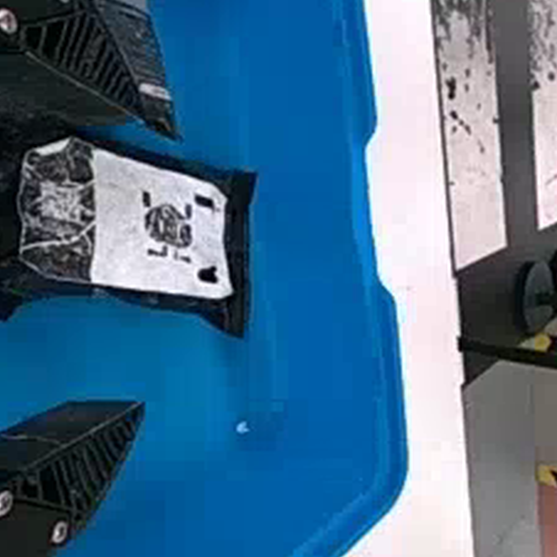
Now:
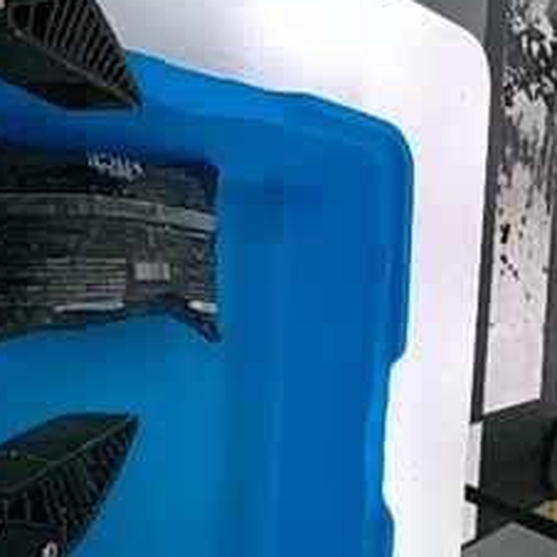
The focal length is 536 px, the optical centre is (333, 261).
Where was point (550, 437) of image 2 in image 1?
[520, 281]
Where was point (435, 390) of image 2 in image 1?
[411, 201]
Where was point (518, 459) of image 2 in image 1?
[494, 307]
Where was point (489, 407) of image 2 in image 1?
[461, 263]
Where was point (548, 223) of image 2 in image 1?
[492, 72]
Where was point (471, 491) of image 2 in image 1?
[456, 341]
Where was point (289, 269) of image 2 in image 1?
[241, 73]
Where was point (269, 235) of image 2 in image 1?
[212, 38]
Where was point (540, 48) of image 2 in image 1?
out of view
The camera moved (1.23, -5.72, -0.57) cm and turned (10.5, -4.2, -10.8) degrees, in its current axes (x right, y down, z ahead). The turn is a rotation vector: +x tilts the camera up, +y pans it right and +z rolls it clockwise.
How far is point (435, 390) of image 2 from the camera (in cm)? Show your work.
Match in image 1: (411, 201)
Lens distortion: small
Corrected for the turn = (411, 201) rotated by (-10.5, 4.2, 10.8) degrees = (452, 318)
Disparity in y = 318 - 390 = -72 px
Pixels from centre = 318 - 261 = 57 px
Depth = (focal length · move down - pixels from centre · move ahead) / disparity = (536 · (-5.72) - 57 · (-0.57)) / (-72) = (-3065.92 - (-32.49)) / (-72) = -3033.43 / (-72) = 42.1 cm
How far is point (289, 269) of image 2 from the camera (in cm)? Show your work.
Match in image 1: (241, 73)
Lens distortion: small
Corrected for the turn = (241, 73) rotated by (-10.5, 4.2, 10.8) degrees = (310, 169)
Disparity in y = 169 - 269 = -100 px
Pixels from centre = 169 - 261 = -92 px
Depth = (focal length · move down - pixels from centre · move ahead) / disparity = (536 · (-5.72) - (-92) · (-0.57)) / (-100) = (-3065.92 - 52.44) / (-100) = -3118.36 / (-100) = 31.2 cm
